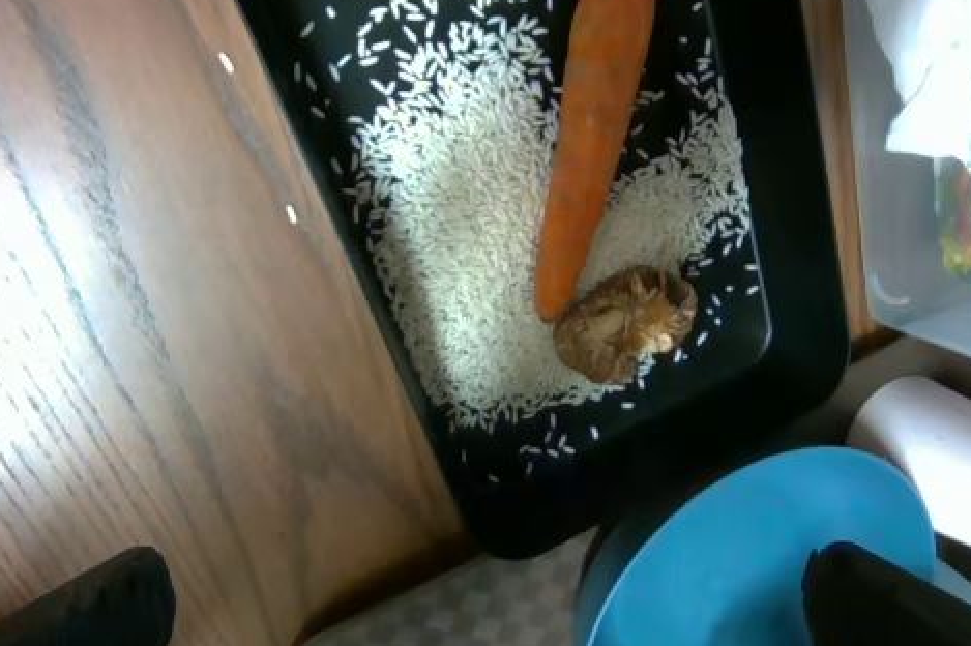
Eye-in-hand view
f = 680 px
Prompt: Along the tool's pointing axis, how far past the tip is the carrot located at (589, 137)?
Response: 184 mm.

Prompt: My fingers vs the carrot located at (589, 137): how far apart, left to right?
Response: 36 mm right.

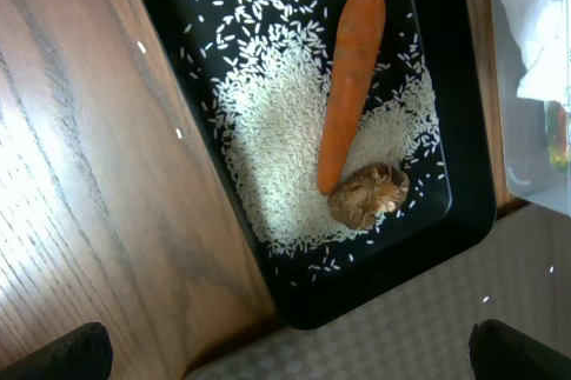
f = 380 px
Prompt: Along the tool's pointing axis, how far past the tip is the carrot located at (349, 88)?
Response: 184 mm.

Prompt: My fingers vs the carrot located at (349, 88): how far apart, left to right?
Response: 37 mm right.

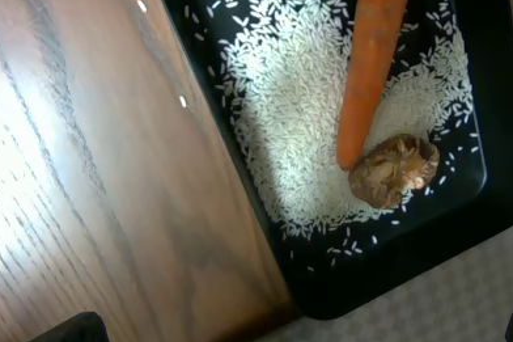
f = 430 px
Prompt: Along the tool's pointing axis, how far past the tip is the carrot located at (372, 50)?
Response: 184 mm.

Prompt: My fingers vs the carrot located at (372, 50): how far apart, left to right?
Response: 37 mm right.

